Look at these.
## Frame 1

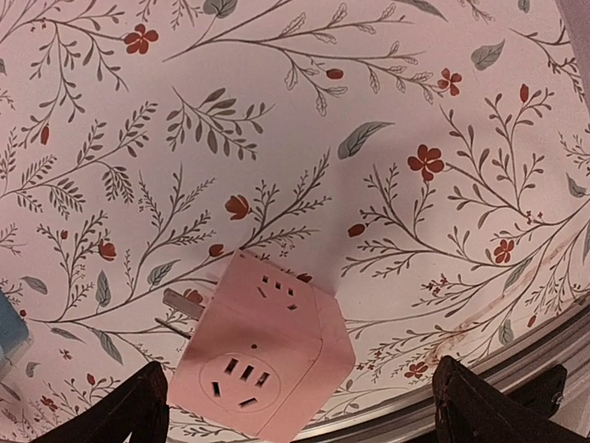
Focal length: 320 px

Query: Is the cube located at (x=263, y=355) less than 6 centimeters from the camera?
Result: No
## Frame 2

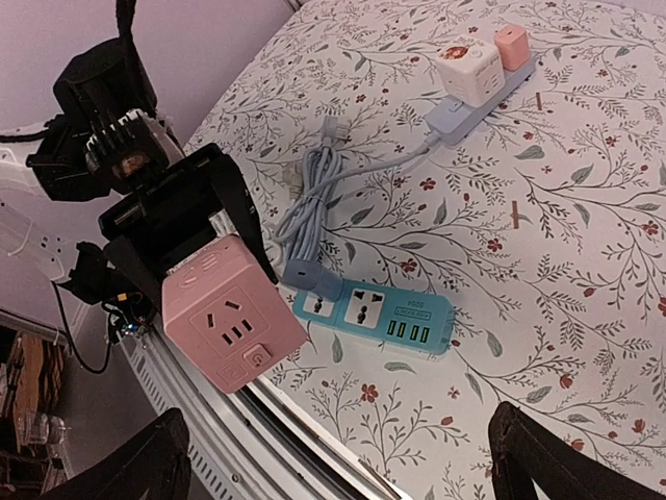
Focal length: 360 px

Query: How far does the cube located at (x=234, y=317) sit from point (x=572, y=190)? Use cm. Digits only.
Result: 32.5
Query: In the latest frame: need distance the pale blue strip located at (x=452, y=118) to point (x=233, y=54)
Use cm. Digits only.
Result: 62.3
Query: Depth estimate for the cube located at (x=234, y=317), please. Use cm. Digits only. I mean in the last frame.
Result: 17.1
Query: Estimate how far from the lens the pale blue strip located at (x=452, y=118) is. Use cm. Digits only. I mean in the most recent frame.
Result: 36.7
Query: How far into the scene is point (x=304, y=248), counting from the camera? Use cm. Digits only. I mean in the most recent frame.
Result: 39.4
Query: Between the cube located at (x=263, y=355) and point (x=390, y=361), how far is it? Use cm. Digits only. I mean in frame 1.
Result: 10.7
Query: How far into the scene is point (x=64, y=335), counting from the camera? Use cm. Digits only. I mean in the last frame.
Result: 66.8
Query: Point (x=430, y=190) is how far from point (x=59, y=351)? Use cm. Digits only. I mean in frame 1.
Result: 26.5
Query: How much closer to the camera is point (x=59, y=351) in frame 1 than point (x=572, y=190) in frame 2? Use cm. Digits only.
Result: 12.6
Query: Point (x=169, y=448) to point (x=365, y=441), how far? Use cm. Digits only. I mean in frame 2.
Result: 26.4
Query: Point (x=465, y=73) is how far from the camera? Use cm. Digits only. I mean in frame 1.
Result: 14.0
